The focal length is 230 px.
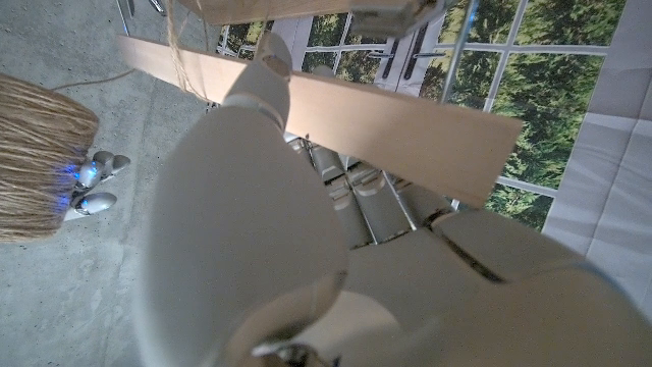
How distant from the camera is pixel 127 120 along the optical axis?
29.13 inches

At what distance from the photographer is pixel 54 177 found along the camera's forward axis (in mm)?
218

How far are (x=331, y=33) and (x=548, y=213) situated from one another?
1.847ft

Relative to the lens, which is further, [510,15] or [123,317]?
[123,317]

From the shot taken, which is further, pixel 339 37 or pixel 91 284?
pixel 91 284

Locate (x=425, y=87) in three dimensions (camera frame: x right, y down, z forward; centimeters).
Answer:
(20.3, -18.3, 44.2)

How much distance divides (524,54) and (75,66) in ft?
3.442

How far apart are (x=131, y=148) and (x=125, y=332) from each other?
68.5cm

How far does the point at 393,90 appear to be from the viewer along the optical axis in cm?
47.2

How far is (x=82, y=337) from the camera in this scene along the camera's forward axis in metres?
0.801

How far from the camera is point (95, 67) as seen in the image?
656 millimetres

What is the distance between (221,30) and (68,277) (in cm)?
92.5

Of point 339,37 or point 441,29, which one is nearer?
point 441,29

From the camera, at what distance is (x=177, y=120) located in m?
0.849

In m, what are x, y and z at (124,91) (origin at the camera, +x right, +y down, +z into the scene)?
(-0.620, -0.285, 0.716)

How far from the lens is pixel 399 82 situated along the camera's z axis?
0.468m

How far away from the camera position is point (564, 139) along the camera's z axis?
337 millimetres

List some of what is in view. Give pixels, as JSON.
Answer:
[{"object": "slat", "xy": [408, 126]}]
